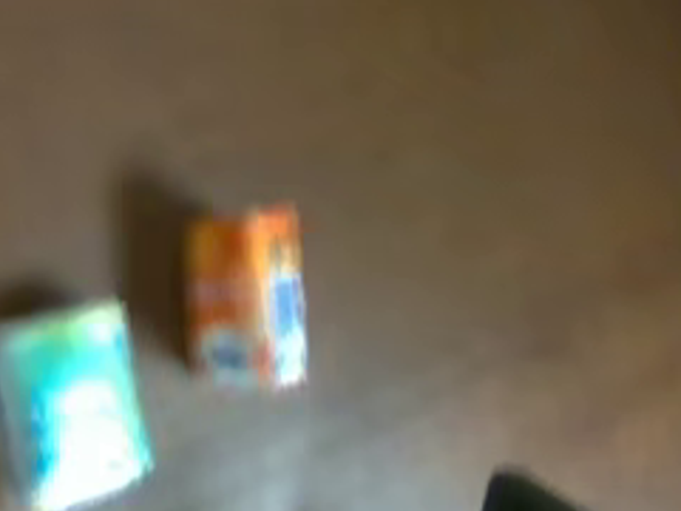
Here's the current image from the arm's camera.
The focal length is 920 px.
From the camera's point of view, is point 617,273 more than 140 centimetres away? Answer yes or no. No
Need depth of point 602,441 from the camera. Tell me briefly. About 64.3 centimetres.
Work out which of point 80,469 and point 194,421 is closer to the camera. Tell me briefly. It's point 80,469.
